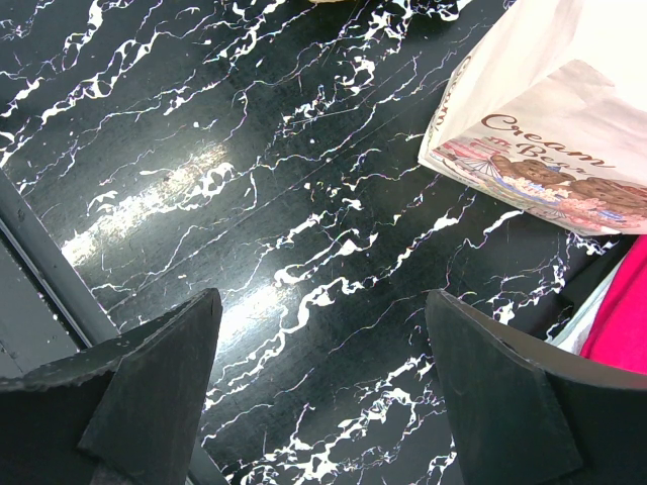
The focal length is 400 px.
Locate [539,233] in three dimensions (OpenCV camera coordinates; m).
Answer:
(0.238, -0.014, 0.441)

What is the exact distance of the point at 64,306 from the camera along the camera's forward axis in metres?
0.422

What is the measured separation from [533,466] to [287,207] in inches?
14.74

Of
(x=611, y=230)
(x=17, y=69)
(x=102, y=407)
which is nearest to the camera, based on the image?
(x=102, y=407)

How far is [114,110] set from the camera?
0.422m

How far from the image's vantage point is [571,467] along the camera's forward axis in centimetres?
6.6

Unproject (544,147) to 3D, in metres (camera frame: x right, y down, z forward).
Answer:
(0.146, -0.067, 0.265)

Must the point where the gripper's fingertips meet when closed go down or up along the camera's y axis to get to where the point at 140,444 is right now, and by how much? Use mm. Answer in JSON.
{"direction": "down", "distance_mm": 23}

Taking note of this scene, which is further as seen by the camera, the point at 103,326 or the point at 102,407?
the point at 103,326

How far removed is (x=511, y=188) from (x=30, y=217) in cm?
49.6

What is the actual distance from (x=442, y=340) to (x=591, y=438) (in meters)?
0.073

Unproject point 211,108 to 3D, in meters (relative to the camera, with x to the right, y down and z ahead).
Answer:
(-0.125, -0.149, 0.426)

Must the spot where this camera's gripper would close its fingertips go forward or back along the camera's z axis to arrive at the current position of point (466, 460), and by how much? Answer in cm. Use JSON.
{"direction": "back", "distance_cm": 4.0}

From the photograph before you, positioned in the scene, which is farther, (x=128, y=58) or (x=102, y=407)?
(x=128, y=58)

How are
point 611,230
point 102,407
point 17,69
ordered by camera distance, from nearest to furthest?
point 102,407 → point 611,230 → point 17,69

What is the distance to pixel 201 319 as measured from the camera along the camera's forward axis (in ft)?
0.413

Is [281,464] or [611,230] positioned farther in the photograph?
[281,464]

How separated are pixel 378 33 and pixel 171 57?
22.7 cm

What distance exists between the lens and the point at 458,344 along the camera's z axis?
11.4 centimetres

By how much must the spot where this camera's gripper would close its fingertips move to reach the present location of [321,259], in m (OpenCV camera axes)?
(-0.004, -0.006, 0.283)

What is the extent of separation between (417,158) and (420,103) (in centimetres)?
6.1

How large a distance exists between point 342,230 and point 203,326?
313mm

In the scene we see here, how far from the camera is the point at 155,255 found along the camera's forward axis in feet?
1.393

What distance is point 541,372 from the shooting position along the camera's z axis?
2.87 inches

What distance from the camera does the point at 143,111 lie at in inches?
16.66

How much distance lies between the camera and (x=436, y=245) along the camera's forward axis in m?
0.437

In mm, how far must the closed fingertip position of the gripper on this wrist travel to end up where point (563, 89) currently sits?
162
